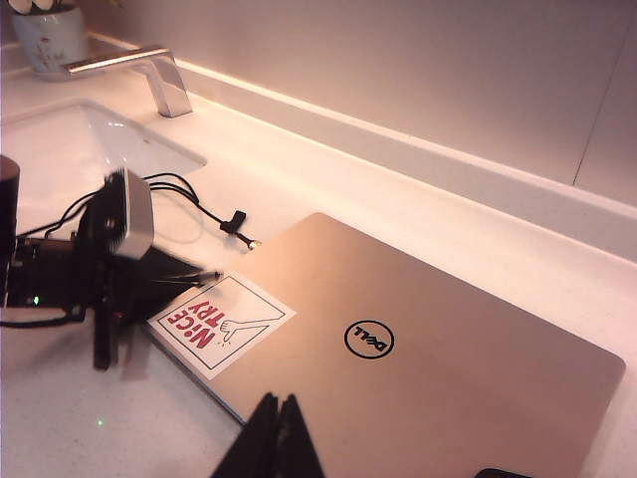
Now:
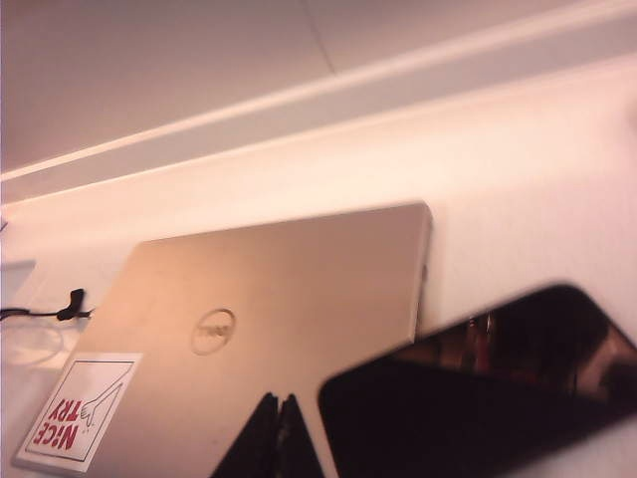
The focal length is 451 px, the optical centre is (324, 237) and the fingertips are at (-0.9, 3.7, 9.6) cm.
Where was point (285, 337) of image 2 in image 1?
[439, 393]
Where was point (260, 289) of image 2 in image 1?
[426, 332]
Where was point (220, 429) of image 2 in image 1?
[354, 435]
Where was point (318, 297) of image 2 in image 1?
[484, 379]
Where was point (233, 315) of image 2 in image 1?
[393, 338]
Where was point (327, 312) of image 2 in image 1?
[490, 401]
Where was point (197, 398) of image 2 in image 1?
[337, 389]
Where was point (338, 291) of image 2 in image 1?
[508, 389]
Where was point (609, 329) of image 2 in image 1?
out of view
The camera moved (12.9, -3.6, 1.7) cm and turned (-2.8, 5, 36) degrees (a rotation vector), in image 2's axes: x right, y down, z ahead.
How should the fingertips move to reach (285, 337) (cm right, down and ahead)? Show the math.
In image 1: (439, 393)
Lens distortion: small
Corrected for the turn = (439, 393) rotated by (2.8, -5, -36) degrees = (459, 285)
Parallax in x = 459 - 285 = 174 px
Pixels from centre = 459 - 324 = 135 px
Depth = (focal length * move right - pixels from centre * move ahead) / parallax = (451 * 12.9 - 135 * 1.7) / 174 = (5817.9 - 229.5) / 174 = 5588.4 / 174 = 32.1 cm
Right of the camera = (x - centre x) * depth / focal length = (285 - 324) * 32.1 / 451 = -2.8 cm
Down from the camera = (y - centre y) * depth / focal length = (337 - 237) * 32.1 / 451 = 7.1 cm
From the fingertips = (right, down, depth) - fingertips = (-2.8, 7.1, 32.1) - (-0.9, 3.7, 9.6) = (-1.9, 3.4, 22.5) cm
If I closed now, would that point be between the fingertips? no
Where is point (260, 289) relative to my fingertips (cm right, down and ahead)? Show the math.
In image 1: (426, 332)
Lens distortion: small
Corrected for the turn = (426, 332) rotated by (2.8, -5, -36) degrees = (416, 245)
Parallax in x = 416 - 260 = 156 px
Pixels from centre = 416 - 324 = 92 px
Depth = (focal length * move right - pixels from centre * move ahead) / parallax = (451 * 12.9 - 92 * 1.7) / 156 = (5817.9 - 156.4) / 156 = 5661.5 / 156 = 36.3 cm
Right of the camera = (x - centre x) * depth / focal length = (260 - 324) * 36.3 / 451 = -5.2 cm
Down from the camera = (y - centre y) * depth / focal length = (289 - 237) * 36.3 / 451 = 4.2 cm
From the fingertips = (right, down, depth) - fingertips = (-5.2, 4.2, 36.3) - (-0.9, 3.7, 9.6) = (-4.3, 0.5, 26.7) cm
If I closed now, would that point be between the fingertips? no
